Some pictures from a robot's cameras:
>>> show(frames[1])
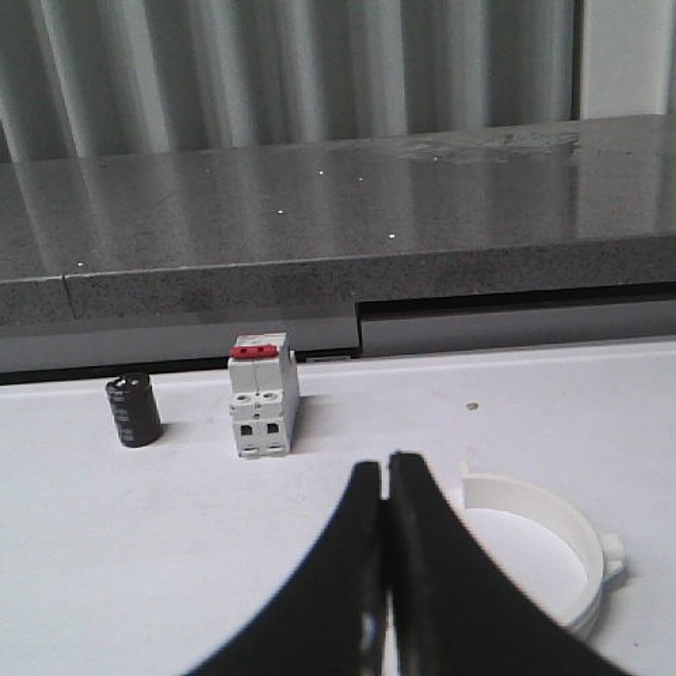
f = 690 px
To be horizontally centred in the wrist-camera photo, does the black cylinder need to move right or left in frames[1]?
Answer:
right
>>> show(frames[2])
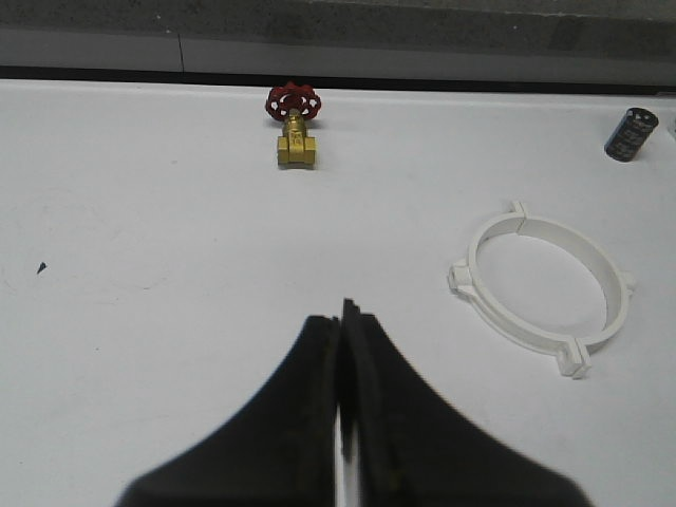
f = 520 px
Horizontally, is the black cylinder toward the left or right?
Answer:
right
